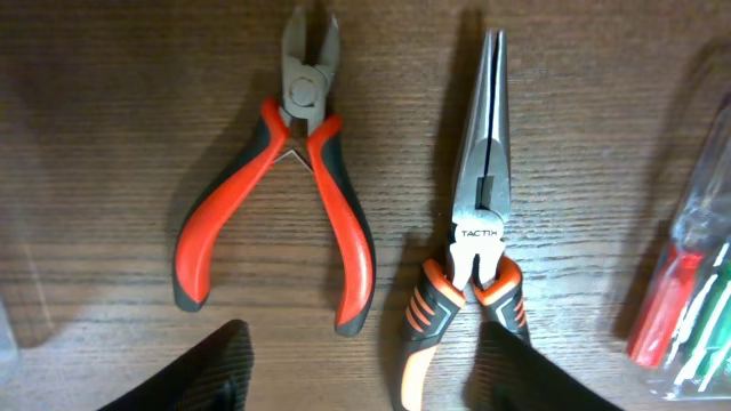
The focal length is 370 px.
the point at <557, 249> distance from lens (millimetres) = 142
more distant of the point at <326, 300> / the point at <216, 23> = point at <326, 300>
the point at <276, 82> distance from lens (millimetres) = 115
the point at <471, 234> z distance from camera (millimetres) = 122
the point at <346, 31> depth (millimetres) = 111
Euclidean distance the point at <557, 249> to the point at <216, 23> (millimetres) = 142
